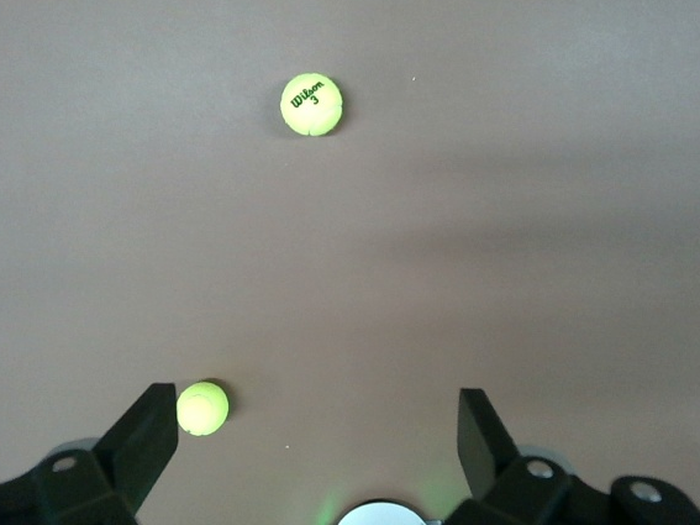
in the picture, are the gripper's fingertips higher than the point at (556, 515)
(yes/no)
Yes.
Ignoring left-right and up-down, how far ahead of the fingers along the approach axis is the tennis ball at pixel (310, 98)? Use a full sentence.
Counting only the direction the gripper points, the tennis ball at pixel (310, 98) is ahead of the jaw tips by 14.3in.
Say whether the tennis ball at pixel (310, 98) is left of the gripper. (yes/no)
yes
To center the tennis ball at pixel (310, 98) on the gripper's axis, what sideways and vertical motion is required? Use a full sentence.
Aligning the claw with the tennis ball at pixel (310, 98) in gripper coordinates takes 1.2in to the left and 6.9in up.
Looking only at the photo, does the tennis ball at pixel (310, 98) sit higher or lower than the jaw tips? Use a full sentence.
The tennis ball at pixel (310, 98) is higher in the photo.
